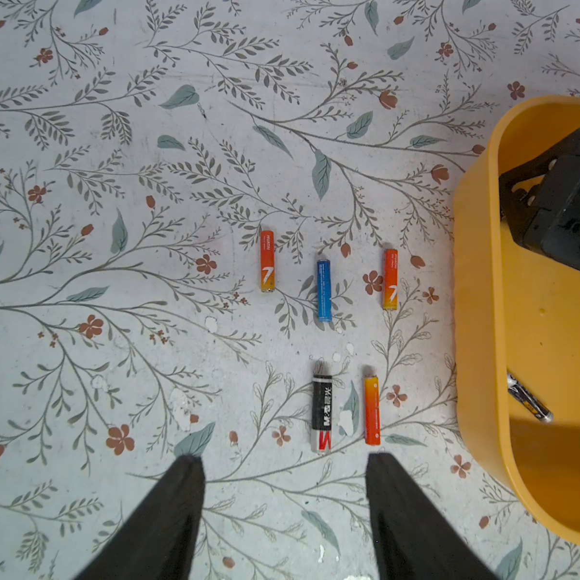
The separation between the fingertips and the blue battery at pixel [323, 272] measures 15.8 centimeters.
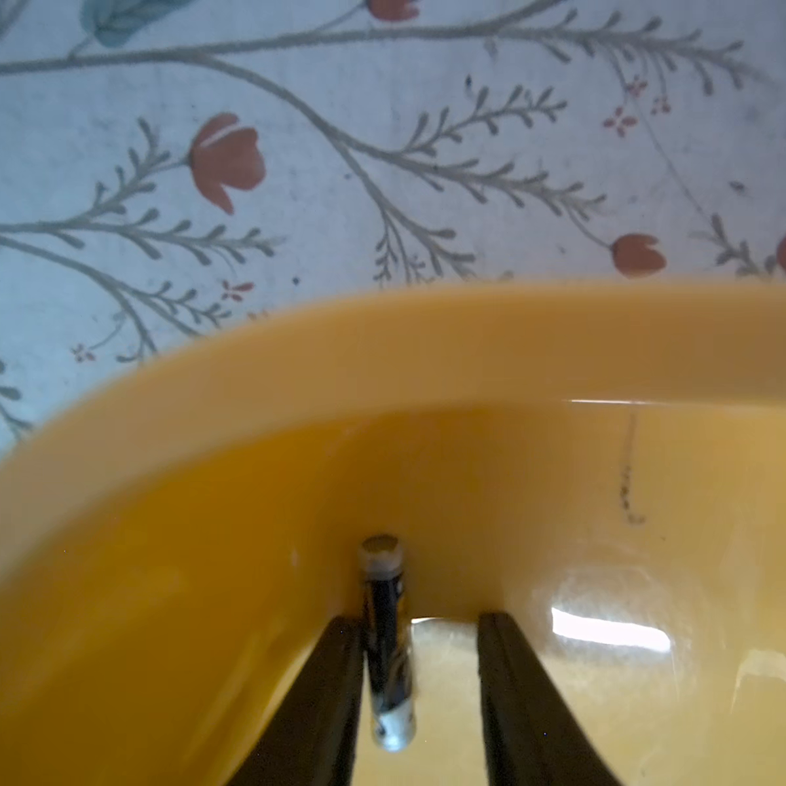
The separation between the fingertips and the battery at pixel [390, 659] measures 1.1 centimeters.
